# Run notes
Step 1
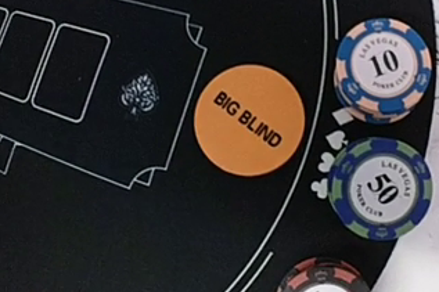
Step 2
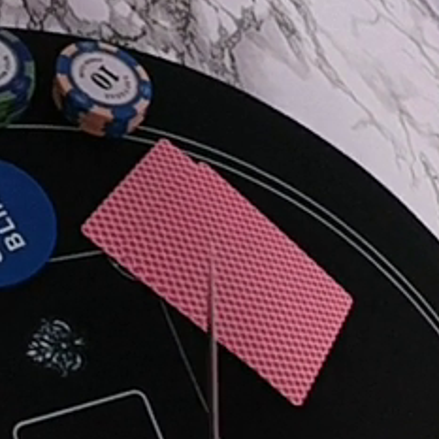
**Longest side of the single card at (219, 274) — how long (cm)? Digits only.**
10.6

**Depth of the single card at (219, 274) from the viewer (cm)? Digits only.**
24.6

